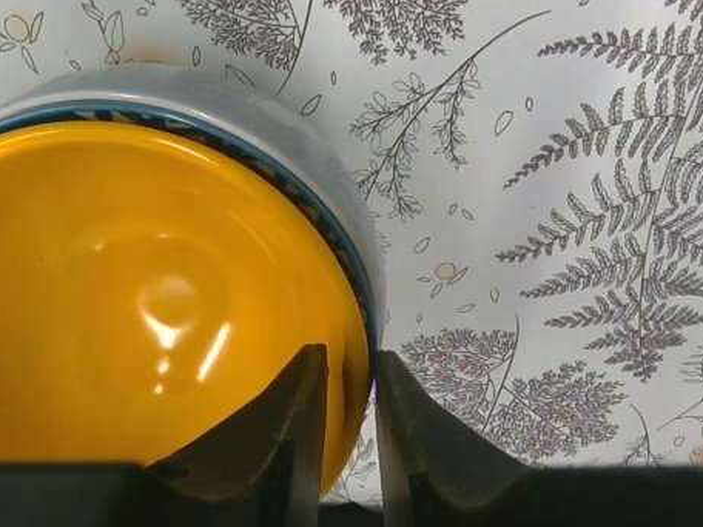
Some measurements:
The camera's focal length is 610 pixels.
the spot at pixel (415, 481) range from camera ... 7 centimeters
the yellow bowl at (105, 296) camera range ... 16 centimeters
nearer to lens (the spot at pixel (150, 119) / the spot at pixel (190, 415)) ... the spot at pixel (150, 119)
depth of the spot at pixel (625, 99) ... 18 centimeters
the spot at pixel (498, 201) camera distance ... 20 centimeters
